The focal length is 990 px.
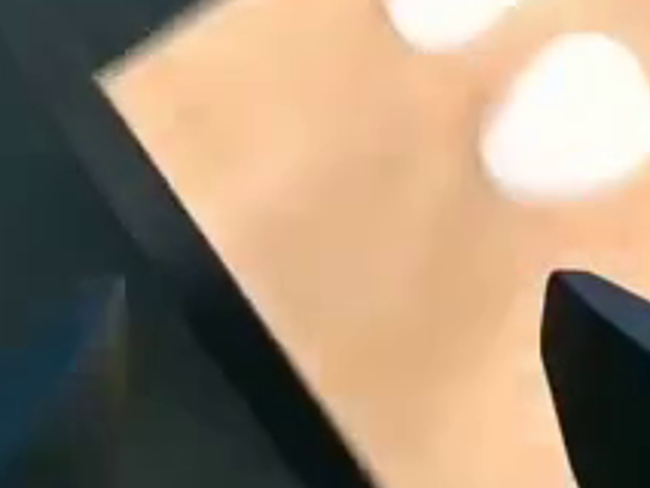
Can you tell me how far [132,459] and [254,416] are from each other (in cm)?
4.3

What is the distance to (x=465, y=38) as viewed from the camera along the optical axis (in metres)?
0.320

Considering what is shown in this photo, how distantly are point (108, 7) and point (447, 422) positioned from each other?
0.603ft

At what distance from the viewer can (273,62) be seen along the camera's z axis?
0.316m

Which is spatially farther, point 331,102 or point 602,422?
point 331,102

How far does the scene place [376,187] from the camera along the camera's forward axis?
1.034ft

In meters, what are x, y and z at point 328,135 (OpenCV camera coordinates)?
(0.000, -0.034, 0.315)

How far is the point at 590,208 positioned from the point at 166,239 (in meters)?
0.141

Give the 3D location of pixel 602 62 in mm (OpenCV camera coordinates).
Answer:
(71, -47, 260)

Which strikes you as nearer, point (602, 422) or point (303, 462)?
point (602, 422)

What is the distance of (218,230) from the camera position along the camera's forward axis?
310 millimetres

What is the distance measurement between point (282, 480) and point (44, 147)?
5.54 inches

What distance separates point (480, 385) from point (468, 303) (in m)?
0.025

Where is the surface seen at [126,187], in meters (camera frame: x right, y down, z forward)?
(-0.070, -0.020, 0.347)

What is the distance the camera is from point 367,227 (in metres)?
0.313

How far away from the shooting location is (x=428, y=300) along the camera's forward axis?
12.32 inches

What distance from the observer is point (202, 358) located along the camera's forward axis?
0.346 metres

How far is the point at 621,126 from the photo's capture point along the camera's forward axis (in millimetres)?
256

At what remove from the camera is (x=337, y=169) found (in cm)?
31.5

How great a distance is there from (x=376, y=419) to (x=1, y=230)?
0.144 meters
